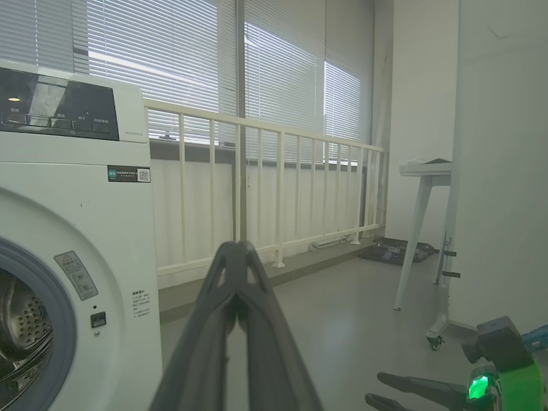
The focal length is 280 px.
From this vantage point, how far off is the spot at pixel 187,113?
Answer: about 130 centimeters
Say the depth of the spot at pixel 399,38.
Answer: about 256 centimeters
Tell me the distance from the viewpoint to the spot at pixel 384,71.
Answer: about 263 centimeters
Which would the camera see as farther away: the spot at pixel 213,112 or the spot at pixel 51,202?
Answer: the spot at pixel 213,112
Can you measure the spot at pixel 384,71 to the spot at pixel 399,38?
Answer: about 30 centimeters
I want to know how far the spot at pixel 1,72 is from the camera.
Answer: about 30 centimeters
